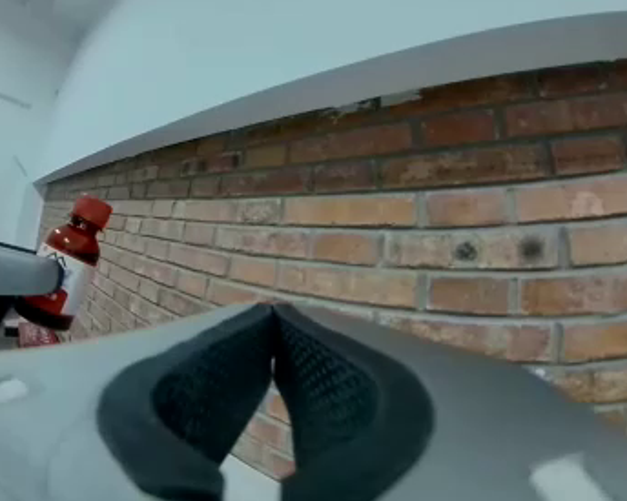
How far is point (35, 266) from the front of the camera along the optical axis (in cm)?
12.6

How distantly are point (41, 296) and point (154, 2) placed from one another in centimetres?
117.7

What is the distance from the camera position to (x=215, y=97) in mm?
413

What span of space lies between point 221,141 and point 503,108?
58.4cm

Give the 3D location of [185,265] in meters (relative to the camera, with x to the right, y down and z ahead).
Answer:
(-0.309, 0.047, 0.640)

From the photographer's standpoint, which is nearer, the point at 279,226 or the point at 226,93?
the point at 226,93

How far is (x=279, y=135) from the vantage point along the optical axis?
519 mm

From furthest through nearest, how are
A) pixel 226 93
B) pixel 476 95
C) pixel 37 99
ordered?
pixel 37 99
pixel 226 93
pixel 476 95

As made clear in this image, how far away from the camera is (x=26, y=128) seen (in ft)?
5.00

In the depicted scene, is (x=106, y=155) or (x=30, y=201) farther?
(x=30, y=201)

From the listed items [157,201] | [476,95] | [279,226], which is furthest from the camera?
[157,201]

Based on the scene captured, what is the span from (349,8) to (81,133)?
4.085 ft

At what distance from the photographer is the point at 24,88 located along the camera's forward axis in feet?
4.61

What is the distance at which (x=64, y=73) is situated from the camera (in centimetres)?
166.8

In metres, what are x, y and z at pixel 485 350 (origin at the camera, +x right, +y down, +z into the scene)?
(0.222, 0.140, 0.346)

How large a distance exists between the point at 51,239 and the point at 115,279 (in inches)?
32.97

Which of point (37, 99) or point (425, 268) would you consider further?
point (37, 99)

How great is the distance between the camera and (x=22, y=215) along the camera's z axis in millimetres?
1653

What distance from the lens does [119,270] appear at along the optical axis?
817 millimetres

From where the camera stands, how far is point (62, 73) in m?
1.66

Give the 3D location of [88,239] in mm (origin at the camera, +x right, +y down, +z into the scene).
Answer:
(-165, 2, 168)

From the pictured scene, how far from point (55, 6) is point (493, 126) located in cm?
358.6

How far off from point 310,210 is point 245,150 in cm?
22.6
